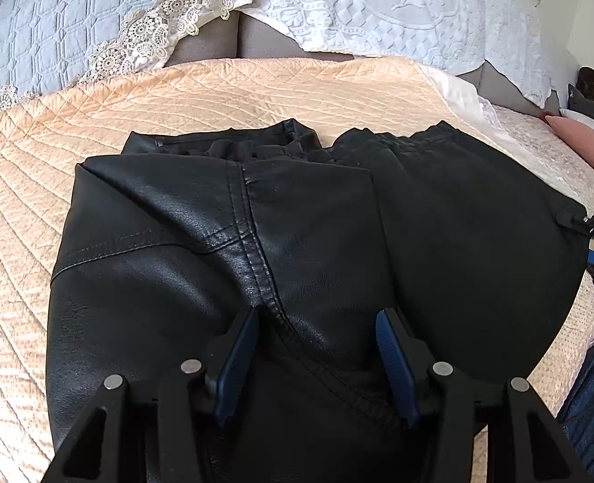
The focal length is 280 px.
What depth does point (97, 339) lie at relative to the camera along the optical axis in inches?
3.50

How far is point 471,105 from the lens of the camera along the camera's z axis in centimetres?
41.4

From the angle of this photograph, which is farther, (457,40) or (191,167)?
(457,40)

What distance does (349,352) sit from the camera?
0.105m

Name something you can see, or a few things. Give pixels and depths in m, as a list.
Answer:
- grey headboard (231, 42): 0.392 m
- peach quilted bedspread (96, 122): 0.288 m

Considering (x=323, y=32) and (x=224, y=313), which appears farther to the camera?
(x=323, y=32)

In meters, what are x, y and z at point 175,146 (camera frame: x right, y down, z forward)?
(-0.100, -0.076, 0.199)

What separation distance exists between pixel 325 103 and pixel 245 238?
12.44 inches

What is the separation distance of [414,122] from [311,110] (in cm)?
15.3

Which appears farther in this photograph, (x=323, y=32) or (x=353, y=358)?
(x=323, y=32)

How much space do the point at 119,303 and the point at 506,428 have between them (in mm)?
144

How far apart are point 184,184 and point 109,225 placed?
0.149 ft

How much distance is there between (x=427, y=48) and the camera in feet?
1.530

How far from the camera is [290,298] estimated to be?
0.365ft

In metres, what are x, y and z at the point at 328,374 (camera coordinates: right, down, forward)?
(0.012, 0.053, 0.101)

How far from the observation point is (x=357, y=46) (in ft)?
1.396

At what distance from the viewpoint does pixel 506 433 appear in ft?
0.137

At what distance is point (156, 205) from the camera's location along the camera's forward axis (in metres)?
0.125
